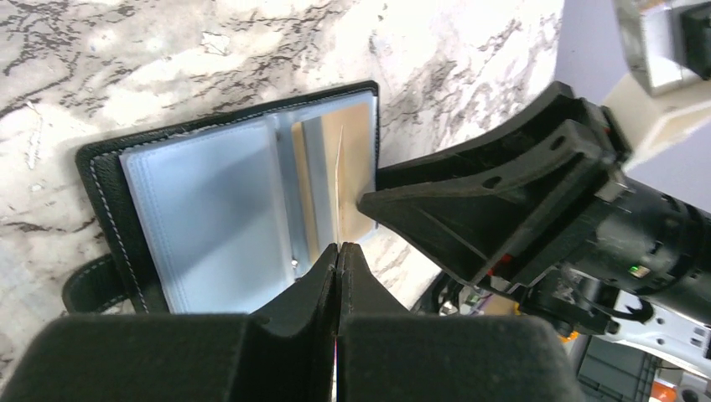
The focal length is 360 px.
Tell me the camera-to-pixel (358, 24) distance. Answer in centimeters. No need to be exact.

around 20 centimeters

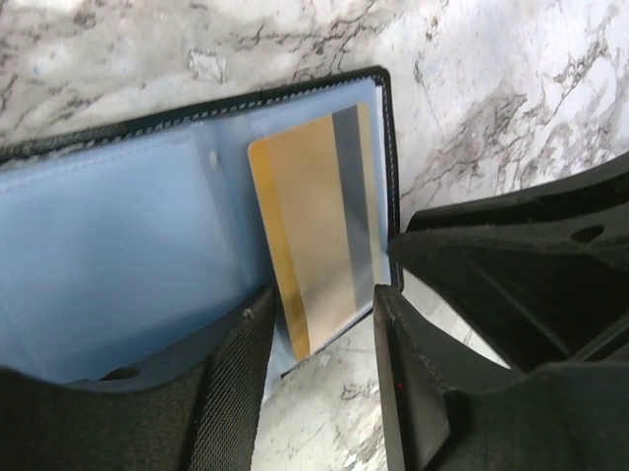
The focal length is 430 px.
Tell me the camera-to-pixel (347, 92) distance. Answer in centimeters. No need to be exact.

around 16 centimeters

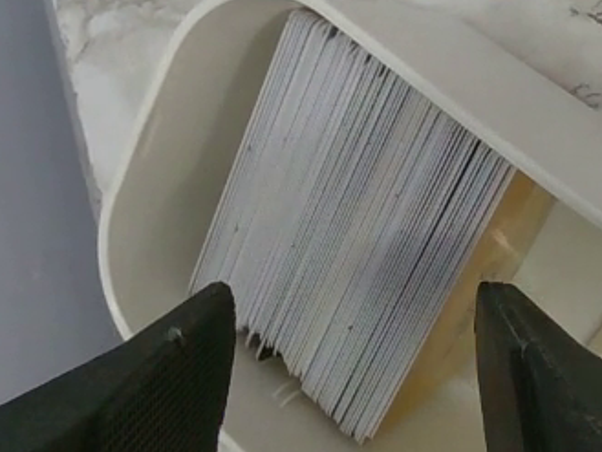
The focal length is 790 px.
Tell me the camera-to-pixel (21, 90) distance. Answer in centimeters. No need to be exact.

around 35 centimeters

